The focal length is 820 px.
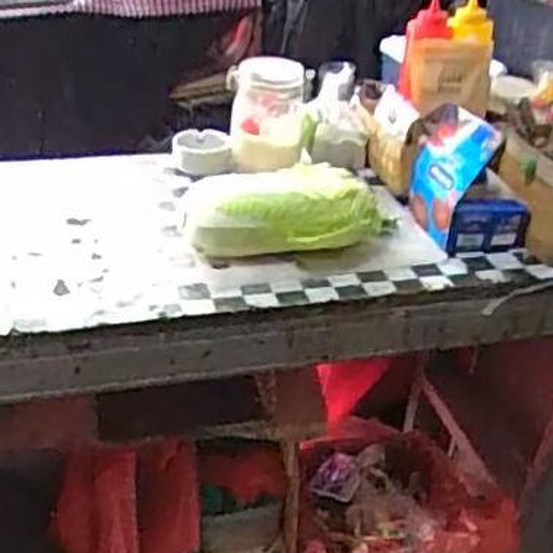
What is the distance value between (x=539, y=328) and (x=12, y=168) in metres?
0.800

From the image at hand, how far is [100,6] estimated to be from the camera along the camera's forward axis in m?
2.395

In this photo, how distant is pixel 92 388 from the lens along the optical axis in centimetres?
94.7

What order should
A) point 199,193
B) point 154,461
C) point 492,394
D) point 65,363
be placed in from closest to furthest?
1. point 65,363
2. point 199,193
3. point 154,461
4. point 492,394

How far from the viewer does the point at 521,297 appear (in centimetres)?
108.8

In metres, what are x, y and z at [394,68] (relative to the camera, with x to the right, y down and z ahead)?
(0.345, -0.611, 2.448)

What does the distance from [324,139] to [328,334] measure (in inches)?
16.74

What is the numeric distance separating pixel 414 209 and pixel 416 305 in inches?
7.37

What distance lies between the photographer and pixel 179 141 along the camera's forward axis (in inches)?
49.57

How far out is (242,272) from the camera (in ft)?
3.355

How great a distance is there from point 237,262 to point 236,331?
3.99 inches

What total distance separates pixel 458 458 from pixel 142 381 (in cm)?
69.1

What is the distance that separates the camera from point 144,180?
4.047 ft

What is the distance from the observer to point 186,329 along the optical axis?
958 mm

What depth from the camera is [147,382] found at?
3.192 ft

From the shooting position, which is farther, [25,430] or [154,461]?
[154,461]

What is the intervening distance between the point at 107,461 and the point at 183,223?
38.2cm

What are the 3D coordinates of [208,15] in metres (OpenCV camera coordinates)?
(-0.209, -0.800, 2.558)

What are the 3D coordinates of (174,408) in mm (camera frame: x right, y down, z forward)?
(-140, 182, 1117)

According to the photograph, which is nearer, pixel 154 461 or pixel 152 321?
pixel 152 321

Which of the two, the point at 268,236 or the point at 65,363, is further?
the point at 268,236

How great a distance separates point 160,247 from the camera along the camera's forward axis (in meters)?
1.060

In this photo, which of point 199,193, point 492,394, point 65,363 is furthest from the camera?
point 492,394
